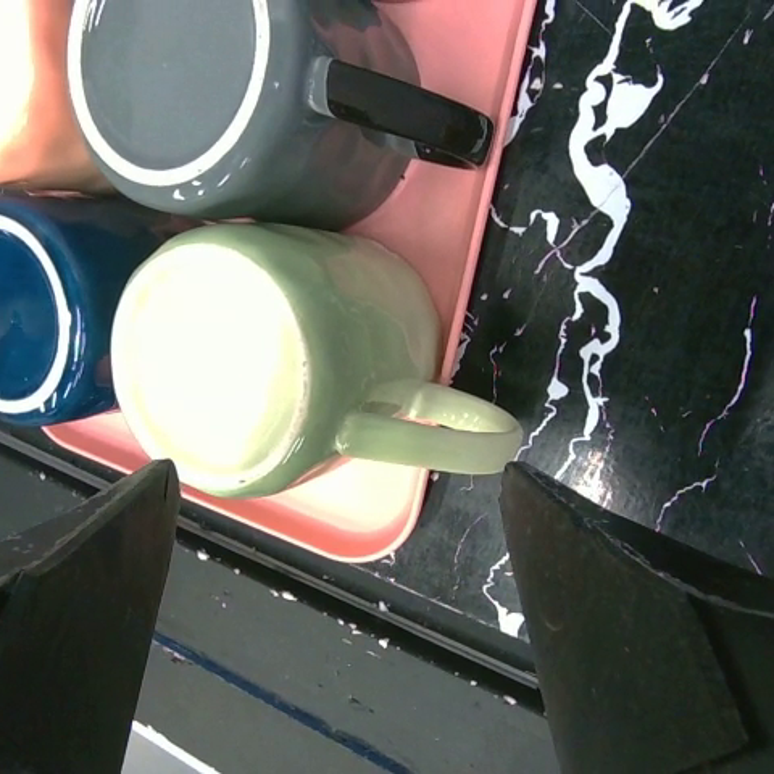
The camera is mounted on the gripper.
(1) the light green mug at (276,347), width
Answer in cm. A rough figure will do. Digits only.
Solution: 7
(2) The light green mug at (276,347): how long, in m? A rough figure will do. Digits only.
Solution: 0.11
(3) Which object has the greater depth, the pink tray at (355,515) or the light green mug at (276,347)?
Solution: pink tray
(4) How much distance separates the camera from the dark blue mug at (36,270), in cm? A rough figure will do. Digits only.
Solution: 21
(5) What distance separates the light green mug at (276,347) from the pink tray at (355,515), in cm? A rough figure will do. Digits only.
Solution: 12
